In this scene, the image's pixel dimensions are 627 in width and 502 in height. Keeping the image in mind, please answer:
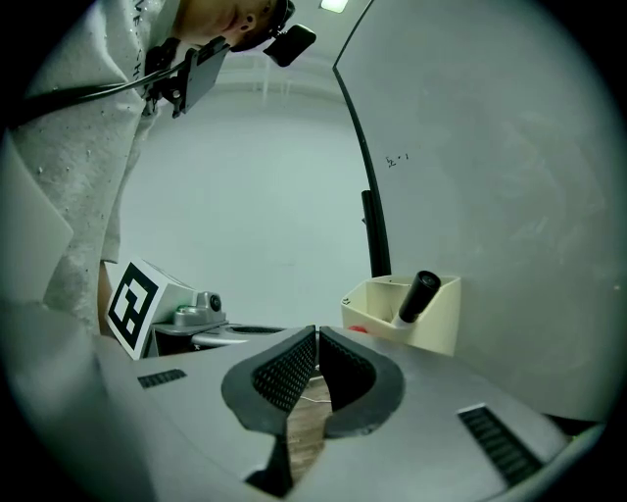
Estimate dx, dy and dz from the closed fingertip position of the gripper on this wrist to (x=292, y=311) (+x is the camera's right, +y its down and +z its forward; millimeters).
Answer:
(-118, 263, 615)

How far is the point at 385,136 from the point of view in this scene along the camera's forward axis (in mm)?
232

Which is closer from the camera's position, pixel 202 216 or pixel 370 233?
pixel 370 233

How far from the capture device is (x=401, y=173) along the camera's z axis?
213mm

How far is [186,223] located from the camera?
566 mm

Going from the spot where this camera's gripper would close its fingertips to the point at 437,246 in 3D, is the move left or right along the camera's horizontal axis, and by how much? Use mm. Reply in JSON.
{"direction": "right", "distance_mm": 168}

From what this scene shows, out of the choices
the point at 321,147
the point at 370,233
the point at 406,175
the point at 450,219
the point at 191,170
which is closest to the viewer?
the point at 450,219

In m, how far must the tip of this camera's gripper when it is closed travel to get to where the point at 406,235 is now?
0.202

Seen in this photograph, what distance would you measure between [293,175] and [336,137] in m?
0.432

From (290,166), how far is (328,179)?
0.228 m

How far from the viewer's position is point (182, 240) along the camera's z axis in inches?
22.05

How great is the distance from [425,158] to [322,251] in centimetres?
64.2

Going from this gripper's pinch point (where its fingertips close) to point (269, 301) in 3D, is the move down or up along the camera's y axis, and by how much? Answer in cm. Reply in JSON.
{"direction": "down", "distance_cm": 20.1}

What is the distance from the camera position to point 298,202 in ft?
2.435

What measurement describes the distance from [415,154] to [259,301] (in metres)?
0.768

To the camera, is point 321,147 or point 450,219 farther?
point 321,147

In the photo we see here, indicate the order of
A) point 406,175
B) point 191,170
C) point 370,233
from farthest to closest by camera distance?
1. point 191,170
2. point 370,233
3. point 406,175

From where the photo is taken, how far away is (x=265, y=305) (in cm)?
68.0

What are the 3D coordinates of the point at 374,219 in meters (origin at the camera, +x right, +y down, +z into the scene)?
(0.116, -0.062, 0.280)

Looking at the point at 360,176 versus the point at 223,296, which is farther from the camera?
the point at 360,176

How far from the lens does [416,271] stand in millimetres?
197

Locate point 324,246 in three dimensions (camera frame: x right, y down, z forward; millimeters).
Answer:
(44, -18, 783)

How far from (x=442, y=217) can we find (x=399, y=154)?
0.447 feet

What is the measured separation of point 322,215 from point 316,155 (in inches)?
14.56

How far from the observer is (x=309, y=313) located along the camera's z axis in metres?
0.751

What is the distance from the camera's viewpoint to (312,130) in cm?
77.6

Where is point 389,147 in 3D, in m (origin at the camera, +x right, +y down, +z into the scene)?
(0.137, -0.193, 0.229)
